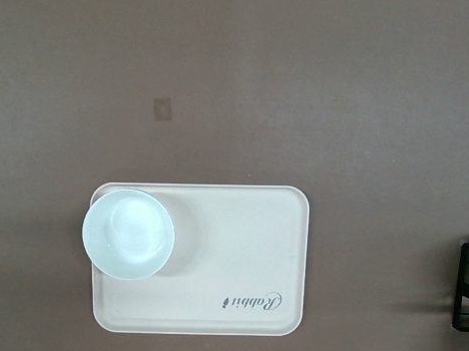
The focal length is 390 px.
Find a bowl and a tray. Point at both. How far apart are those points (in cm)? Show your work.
Bowl: pixel (129, 233), depth ≈ 54.1 cm
Tray: pixel (253, 246), depth ≈ 56.1 cm
Offset in the image plane ≈ 17.8 cm
Depth offset = 56.1 − 54.1 = 2.0 cm
Straight-line distance = √(offset in the image plane² + depth offset²) = √(17.8² + 2.0²) = 17.9 cm
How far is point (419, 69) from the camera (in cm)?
51.6
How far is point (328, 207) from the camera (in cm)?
55.2
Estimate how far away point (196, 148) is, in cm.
54.0
